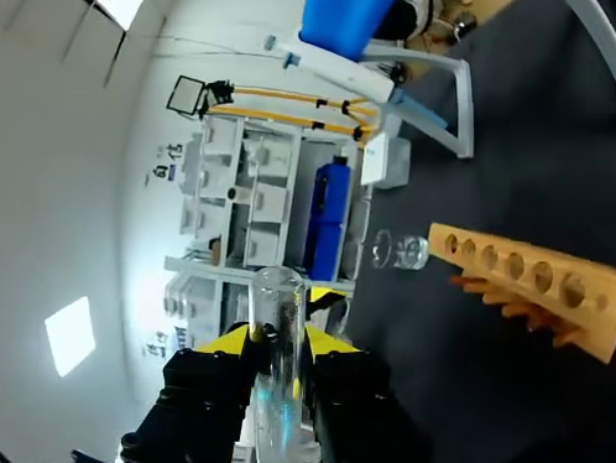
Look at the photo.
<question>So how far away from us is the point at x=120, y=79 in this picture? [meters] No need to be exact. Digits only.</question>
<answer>1.66</answer>
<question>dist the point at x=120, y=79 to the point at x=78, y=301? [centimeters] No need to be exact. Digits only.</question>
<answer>207</answer>
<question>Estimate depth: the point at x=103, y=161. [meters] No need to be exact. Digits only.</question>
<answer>1.77</answer>
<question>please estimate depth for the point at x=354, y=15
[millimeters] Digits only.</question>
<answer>167</answer>
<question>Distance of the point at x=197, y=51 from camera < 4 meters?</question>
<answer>Yes.</answer>
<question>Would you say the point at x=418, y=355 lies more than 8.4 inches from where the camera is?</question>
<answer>Yes.</answer>
